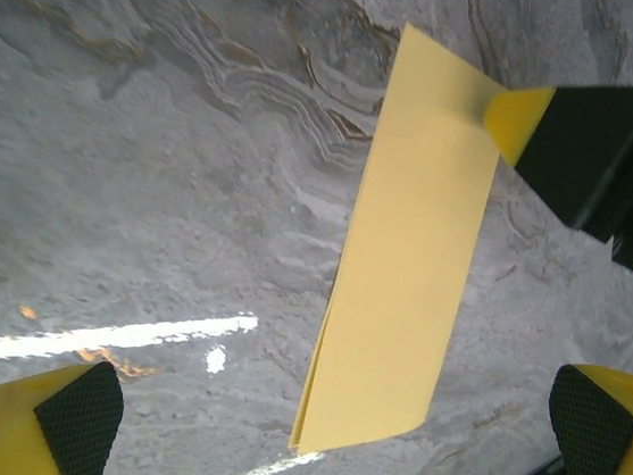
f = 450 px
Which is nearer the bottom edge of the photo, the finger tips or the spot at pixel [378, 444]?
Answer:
the spot at pixel [378, 444]
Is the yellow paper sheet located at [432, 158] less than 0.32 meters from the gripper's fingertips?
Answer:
yes
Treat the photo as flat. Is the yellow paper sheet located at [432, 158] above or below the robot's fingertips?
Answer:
above
